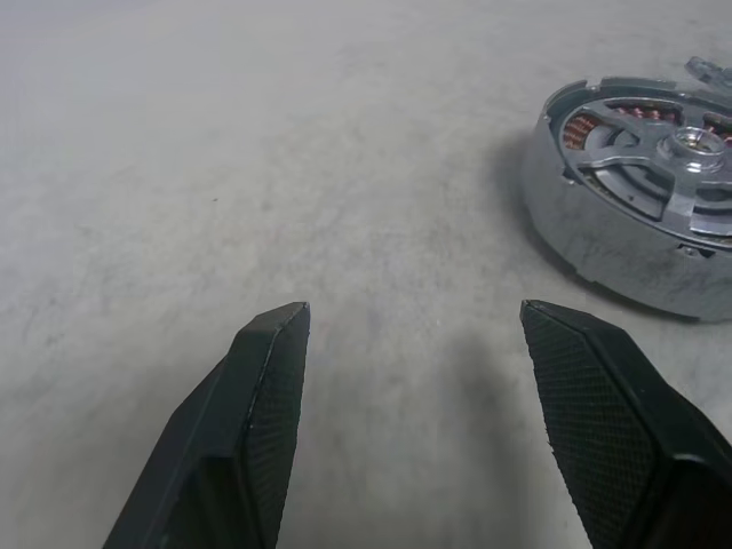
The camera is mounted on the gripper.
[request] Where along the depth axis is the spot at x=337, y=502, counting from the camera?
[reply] ~0.093 m
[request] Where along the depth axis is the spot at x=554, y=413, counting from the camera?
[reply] ~0.093 m
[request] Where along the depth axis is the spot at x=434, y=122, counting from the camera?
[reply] ~0.187 m
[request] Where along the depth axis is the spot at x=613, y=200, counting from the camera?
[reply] ~0.121 m
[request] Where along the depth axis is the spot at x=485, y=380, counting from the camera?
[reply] ~0.113 m
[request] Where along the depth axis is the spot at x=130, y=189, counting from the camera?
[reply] ~0.157 m
